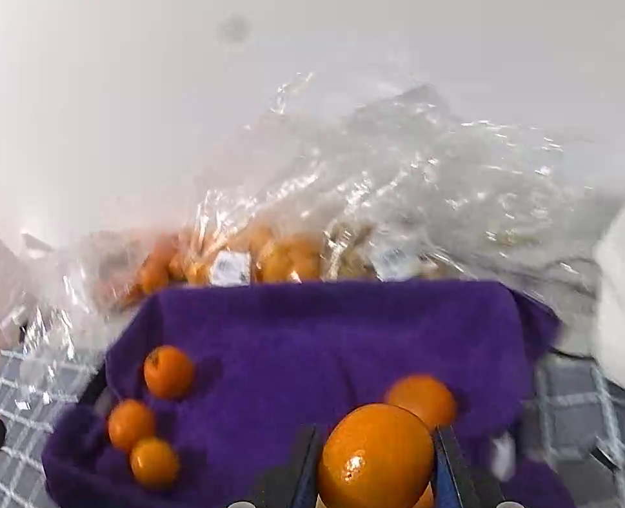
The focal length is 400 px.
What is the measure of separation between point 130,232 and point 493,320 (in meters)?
0.45

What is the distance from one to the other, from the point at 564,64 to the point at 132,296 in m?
0.53

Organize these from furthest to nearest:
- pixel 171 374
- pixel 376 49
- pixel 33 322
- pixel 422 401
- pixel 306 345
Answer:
pixel 33 322 > pixel 376 49 > pixel 306 345 > pixel 171 374 > pixel 422 401

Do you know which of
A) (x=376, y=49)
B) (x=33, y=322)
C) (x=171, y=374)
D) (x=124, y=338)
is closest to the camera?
(x=171, y=374)

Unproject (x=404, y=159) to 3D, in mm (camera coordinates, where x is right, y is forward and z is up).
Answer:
(87, 377, 95)

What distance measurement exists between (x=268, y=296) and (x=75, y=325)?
0.820 feet

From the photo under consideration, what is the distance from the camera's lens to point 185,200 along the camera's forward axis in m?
0.52

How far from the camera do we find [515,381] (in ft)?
0.64

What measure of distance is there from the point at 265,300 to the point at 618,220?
30.6 centimetres

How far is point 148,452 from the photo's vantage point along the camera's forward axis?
21.8 cm

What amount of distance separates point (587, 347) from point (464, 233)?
152mm

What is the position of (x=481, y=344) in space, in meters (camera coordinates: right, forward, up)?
(0.113, 0.244, -0.059)

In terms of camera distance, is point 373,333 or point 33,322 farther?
point 33,322

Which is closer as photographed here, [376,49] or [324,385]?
[324,385]

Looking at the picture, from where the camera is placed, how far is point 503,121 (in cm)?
36.7

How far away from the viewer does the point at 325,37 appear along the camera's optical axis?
0.38 metres

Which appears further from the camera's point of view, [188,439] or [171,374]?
[171,374]

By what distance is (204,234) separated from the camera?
1.502ft

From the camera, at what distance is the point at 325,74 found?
0.40 m

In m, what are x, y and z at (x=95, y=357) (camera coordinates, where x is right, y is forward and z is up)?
(-0.238, 0.373, -0.097)

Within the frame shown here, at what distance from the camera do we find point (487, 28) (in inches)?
12.88

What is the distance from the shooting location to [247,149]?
431mm

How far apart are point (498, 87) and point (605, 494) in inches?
14.64
